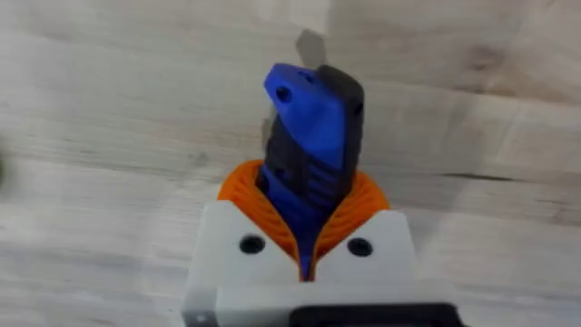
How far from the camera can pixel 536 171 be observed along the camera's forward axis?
240 mm

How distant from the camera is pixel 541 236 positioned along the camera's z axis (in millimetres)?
275

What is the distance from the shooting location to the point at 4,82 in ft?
0.695

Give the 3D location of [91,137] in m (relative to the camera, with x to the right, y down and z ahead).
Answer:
(-0.143, -0.015, 0.233)

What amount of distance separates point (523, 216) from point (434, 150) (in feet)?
0.341

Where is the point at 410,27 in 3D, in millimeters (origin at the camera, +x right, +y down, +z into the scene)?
(66, -74, 188)

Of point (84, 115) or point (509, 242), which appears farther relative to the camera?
point (509, 242)

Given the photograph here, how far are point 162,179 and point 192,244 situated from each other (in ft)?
0.232

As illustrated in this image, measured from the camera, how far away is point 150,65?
0.669 feet

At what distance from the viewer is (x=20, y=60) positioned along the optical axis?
0.204 metres

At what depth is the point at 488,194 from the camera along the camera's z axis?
0.830 ft

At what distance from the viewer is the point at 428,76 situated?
0.669 ft

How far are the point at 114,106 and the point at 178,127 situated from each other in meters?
0.042

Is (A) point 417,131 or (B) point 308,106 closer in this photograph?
(B) point 308,106

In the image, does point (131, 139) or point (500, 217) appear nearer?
point (131, 139)

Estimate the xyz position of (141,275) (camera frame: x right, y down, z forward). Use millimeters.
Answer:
(-145, 111, 313)

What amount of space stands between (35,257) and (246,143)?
0.238 m

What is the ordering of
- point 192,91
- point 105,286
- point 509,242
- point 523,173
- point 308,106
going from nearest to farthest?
point 308,106
point 192,91
point 523,173
point 509,242
point 105,286

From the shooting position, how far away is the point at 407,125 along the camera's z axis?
22.3 cm

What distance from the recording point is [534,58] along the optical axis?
19.6 centimetres

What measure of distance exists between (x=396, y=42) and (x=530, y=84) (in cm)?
9.0

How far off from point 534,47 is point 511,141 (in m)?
0.064

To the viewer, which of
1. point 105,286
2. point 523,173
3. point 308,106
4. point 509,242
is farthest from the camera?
point 105,286
